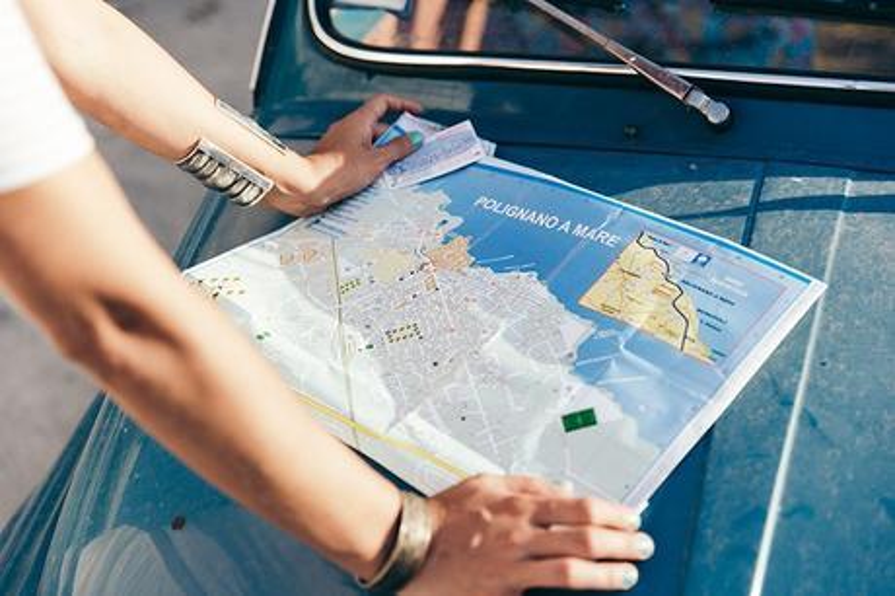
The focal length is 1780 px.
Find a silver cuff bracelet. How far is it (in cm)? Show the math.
Position in the image: (226, 174)
Endpoints: (187, 154), (265, 193)
Apparent size = √((265 − 187)² + (193 − 154)²) = 87 px
Real size ≈ 6.7 cm
Distance from the camera = focal length × real size / apparent size = 1780 × 6.7 / 87 = 137.1 cm
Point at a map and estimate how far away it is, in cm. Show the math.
Position in the image: (508, 328)
Endpoints: (187, 275), (771, 345)
Apparent size = √((771 − 187)² + (345 − 275)²) = 588 px
Real size ≈ 40.6 cm
Distance from the camera = focal length × real size / apparent size = 1780 × 40.6 / 588 = 122.9 cm
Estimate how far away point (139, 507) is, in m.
1.243
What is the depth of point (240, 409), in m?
1.015
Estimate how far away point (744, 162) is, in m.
1.301
